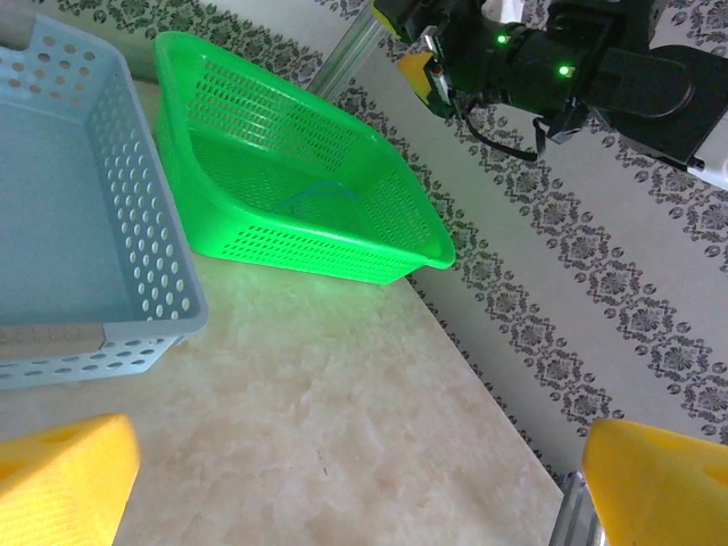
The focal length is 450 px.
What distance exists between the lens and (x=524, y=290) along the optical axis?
2.142 ft

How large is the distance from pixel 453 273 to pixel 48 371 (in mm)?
565

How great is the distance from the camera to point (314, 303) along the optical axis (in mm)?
492

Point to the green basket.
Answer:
[341,250]

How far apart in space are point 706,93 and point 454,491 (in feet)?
1.289

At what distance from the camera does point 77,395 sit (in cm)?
28.2

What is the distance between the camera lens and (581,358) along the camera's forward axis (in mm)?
620

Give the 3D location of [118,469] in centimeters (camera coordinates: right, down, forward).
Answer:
(-4.7, 3.8, 8.8)

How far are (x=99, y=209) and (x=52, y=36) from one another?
14.2 centimetres

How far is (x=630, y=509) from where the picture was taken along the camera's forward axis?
0.080 meters

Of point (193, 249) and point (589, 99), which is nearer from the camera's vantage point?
point (589, 99)

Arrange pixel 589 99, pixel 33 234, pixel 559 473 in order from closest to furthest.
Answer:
pixel 589 99 < pixel 33 234 < pixel 559 473

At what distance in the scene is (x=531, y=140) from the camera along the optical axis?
62.0 cm

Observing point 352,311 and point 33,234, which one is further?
point 352,311

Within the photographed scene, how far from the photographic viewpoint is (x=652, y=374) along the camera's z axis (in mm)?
575

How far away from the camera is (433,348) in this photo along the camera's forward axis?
23.48 inches

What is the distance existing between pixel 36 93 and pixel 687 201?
2.279ft

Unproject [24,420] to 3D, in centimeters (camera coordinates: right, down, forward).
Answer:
(-19.1, 8.3, 25.5)
